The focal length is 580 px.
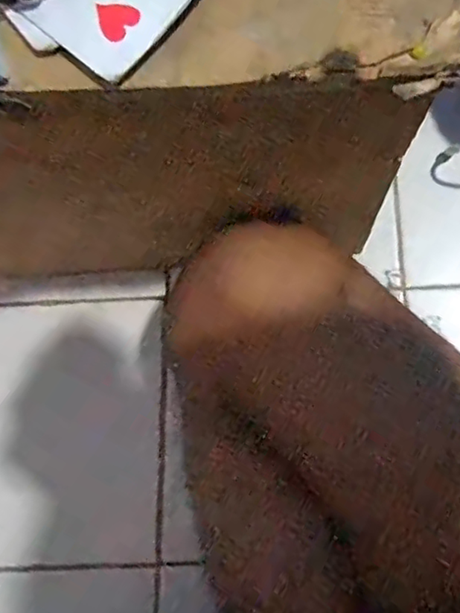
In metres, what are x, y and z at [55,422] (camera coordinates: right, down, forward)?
(-0.141, 0.089, 0.537)

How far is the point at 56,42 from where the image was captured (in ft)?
0.59

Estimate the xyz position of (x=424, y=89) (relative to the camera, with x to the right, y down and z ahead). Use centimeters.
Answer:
(6.2, -7.0, 17.3)

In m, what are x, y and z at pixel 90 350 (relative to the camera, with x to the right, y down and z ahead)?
(-0.116, 0.032, 0.534)

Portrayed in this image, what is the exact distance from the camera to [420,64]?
166mm

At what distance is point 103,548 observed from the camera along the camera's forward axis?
1.682 ft

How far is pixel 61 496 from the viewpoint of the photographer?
528 millimetres

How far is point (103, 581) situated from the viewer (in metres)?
0.50

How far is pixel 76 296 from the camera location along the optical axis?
535 mm

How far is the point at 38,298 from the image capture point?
0.54 meters

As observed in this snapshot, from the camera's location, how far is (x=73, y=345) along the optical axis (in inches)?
21.12

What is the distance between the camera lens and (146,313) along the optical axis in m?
0.53
